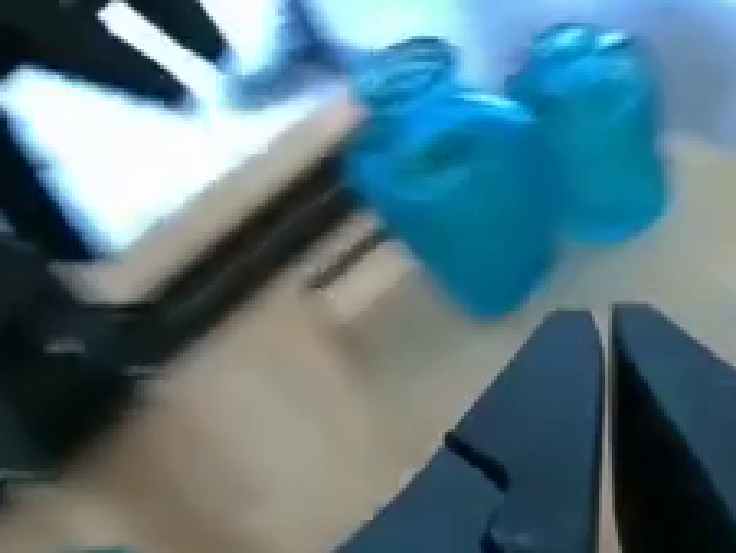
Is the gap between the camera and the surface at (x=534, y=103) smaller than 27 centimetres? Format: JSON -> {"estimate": false}
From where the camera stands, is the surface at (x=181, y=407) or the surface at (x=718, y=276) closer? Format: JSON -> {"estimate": "surface at (x=718, y=276)"}
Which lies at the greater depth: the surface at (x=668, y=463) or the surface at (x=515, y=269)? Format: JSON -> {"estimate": "surface at (x=515, y=269)"}
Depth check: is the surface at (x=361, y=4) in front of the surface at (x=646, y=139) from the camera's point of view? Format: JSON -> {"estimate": false}
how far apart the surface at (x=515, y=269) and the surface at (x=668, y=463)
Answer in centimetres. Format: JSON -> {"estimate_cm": 40.4}
